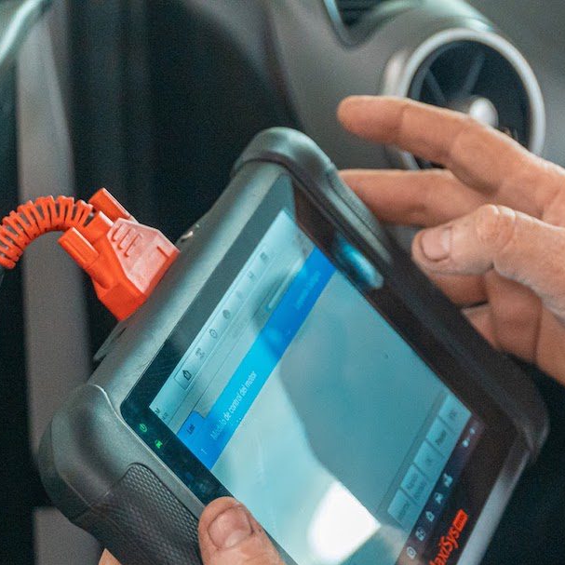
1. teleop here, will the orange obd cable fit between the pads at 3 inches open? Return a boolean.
True
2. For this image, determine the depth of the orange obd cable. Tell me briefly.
21.3 inches, roughly.
